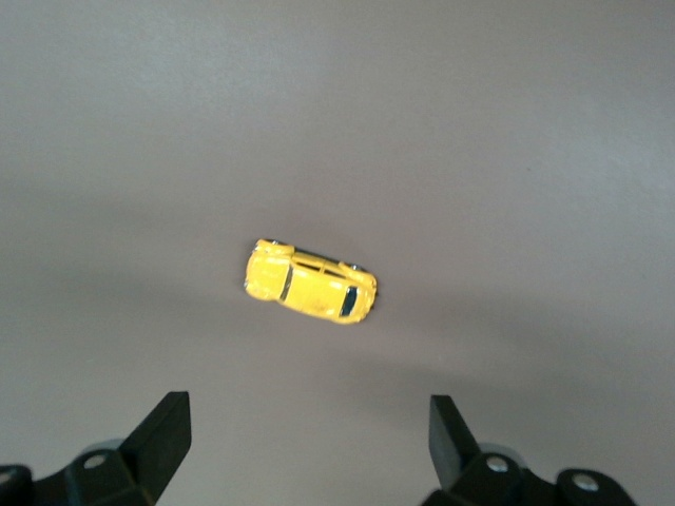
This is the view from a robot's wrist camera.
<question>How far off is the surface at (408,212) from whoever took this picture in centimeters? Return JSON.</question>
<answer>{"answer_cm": 33.3}</answer>
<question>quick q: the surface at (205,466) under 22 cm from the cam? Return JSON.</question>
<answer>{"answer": false}</answer>
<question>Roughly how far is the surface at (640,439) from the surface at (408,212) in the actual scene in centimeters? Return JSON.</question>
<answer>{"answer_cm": 28.9}</answer>
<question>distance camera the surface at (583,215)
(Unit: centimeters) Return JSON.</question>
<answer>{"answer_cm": 32.5}</answer>
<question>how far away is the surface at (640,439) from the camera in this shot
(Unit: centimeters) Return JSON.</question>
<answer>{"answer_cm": 35.7}</answer>
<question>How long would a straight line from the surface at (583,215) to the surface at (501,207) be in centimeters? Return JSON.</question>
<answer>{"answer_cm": 6.6}</answer>
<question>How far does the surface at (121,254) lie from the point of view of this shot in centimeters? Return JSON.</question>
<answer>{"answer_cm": 35.3}</answer>
